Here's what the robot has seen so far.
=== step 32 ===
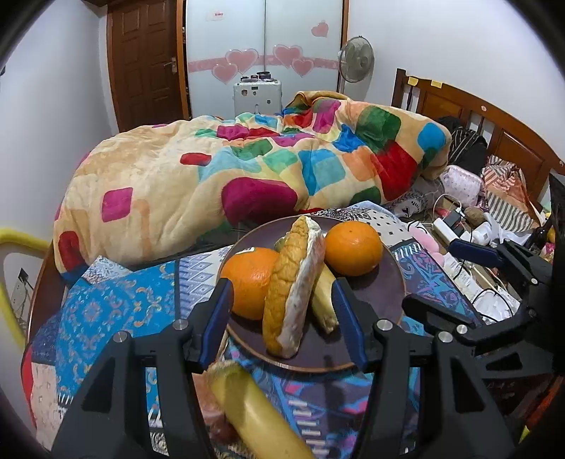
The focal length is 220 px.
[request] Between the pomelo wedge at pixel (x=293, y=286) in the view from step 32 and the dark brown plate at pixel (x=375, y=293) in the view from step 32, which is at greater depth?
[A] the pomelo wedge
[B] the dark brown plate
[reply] [B]
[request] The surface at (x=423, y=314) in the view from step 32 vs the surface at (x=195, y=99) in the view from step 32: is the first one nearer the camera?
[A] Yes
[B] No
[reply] [A]
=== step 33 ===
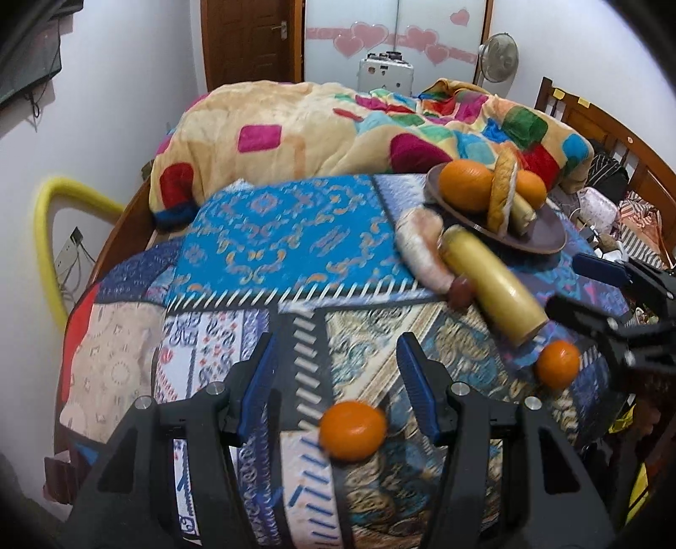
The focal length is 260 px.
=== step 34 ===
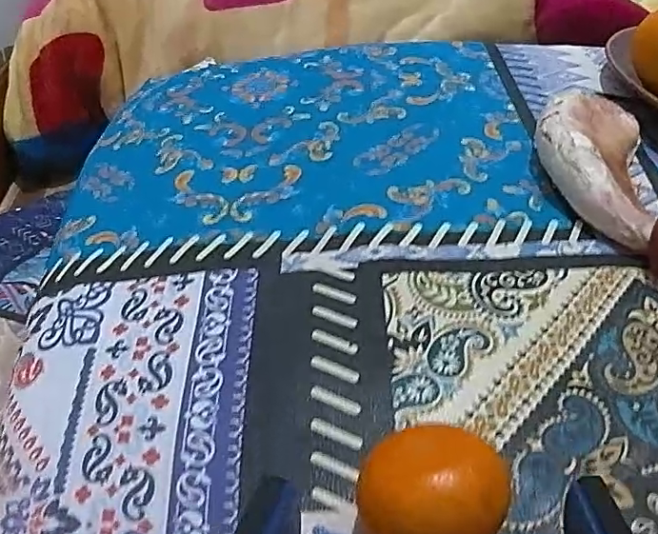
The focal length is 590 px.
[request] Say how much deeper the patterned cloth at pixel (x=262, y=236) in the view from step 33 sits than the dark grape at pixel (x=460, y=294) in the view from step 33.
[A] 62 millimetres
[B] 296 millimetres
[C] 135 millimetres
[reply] [A]
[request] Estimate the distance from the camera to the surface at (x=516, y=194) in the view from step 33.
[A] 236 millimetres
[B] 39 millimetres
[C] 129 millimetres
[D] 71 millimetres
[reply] [A]
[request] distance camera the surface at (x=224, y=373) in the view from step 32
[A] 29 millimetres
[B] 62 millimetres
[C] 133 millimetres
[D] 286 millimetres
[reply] [C]
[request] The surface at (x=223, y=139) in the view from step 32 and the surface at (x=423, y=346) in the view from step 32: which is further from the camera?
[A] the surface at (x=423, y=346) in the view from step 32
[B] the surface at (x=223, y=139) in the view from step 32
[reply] [B]
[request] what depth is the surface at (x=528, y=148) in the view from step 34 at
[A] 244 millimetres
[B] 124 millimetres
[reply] [A]
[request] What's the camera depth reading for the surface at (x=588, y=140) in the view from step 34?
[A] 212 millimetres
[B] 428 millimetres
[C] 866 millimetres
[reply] [A]
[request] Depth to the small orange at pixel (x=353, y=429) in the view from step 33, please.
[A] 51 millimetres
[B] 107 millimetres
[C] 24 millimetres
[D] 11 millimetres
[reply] [B]
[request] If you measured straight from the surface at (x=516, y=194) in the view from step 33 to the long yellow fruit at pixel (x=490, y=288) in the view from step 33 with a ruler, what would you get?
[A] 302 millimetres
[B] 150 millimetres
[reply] [B]
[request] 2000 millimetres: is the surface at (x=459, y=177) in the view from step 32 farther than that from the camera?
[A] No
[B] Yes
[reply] [A]
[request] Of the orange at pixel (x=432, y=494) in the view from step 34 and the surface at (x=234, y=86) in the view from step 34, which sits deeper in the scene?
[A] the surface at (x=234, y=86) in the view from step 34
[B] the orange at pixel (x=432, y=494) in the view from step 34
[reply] [A]
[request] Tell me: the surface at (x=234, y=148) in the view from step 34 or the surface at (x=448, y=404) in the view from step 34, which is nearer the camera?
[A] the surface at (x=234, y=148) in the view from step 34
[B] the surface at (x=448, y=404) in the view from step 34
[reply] [B]
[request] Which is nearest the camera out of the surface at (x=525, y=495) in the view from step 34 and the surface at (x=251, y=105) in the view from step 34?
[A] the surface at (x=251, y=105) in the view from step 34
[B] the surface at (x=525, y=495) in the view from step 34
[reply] [B]
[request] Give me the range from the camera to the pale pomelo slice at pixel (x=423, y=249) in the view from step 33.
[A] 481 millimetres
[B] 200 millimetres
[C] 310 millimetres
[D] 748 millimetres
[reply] [B]
